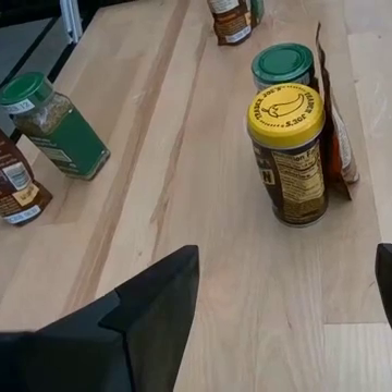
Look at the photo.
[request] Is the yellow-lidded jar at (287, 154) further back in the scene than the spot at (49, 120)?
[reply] No
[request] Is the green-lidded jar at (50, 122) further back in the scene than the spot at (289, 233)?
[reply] Yes
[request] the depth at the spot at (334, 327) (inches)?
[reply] Approximately 8.9in
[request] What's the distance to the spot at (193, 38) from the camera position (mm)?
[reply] Approximately 508mm
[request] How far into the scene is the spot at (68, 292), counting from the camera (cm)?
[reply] Approximately 32.0cm
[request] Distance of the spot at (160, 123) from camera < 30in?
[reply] Yes
